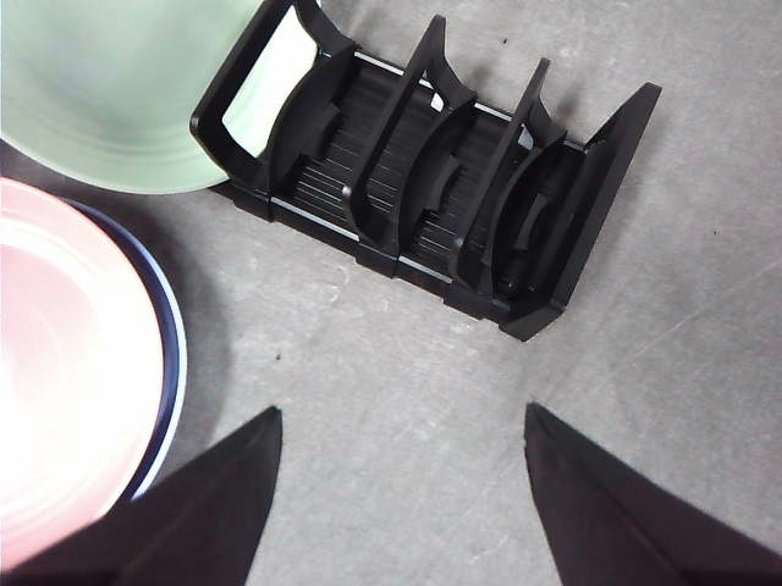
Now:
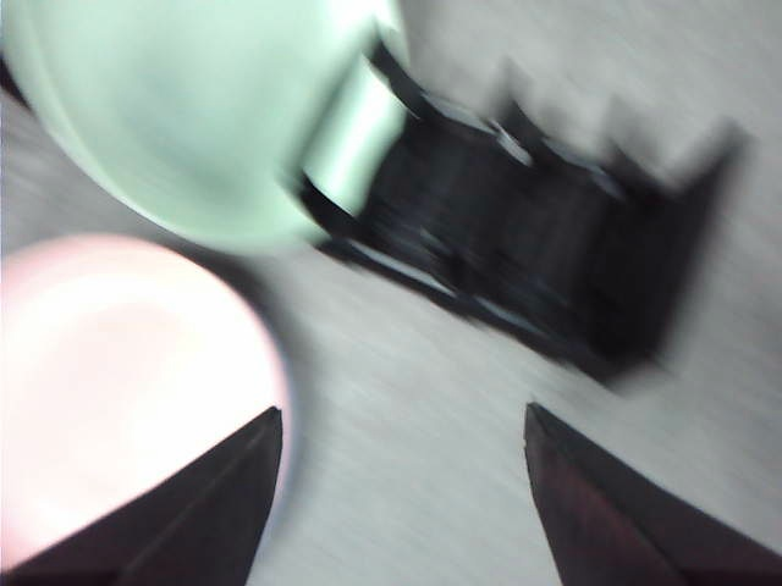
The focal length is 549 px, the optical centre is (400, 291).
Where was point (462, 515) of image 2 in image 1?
[376, 465]
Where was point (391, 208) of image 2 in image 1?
[304, 155]
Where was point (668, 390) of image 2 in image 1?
[574, 338]
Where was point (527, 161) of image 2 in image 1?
[440, 107]
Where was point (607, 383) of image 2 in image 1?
[517, 333]
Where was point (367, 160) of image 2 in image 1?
[277, 103]
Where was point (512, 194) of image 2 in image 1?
[428, 144]
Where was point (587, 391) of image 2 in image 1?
[498, 341]
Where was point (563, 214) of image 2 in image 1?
[479, 166]
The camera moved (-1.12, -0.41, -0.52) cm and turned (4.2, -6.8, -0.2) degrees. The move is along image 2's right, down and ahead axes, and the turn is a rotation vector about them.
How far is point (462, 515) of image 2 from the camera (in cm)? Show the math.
Same point in image 1: (376, 465)
Lens distortion: small
Corrected for the turn = (376, 465) rotated by (-4.2, 6.8, 0.2) degrees = (441, 511)
Shift in x = 441 − 462 = -21 px
Pixels from centre = 441 − 400 = 41 px
Depth = (focal length × move right − pixels from centre × move ahead) / shift = (549 × (-1.12) − 41 × (-0.52)) / (-21) = (-614.88 − (-21.32)) / (-21) = -593.56 / (-21) = 28.3 cm
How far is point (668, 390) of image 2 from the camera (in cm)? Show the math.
Same point in image 1: (574, 338)
Lens distortion: small
Corrected for the turn = (574, 338) rotated by (-4.2, 6.8, 0.2) degrees = (651, 383)
Shift in x = 651 − 668 = -17 px
Pixels from centre = 651 − 400 = 251 px
Depth = (focal length × move right − pixels from centre × move ahead) / shift = (549 × (-1.12) − 251 × (-0.52)) / (-17) = (-614.88 − (-130.52)) / (-17) = -484.36 / (-17) = 28.5 cm
